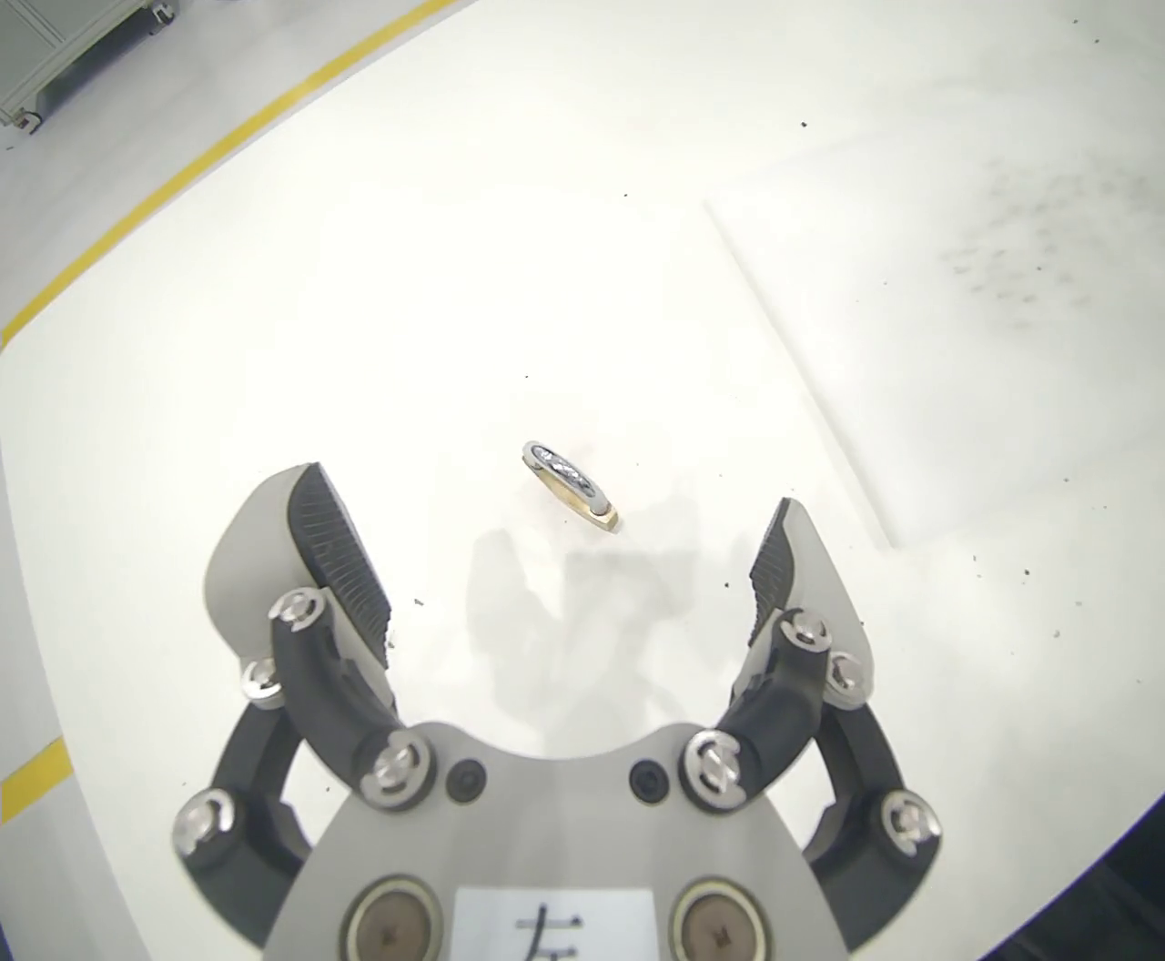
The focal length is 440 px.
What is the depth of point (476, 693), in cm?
20.1
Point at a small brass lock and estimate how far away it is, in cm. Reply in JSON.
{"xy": [570, 487], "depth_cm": 17.9}
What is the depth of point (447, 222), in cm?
25.6
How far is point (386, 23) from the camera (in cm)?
144.5
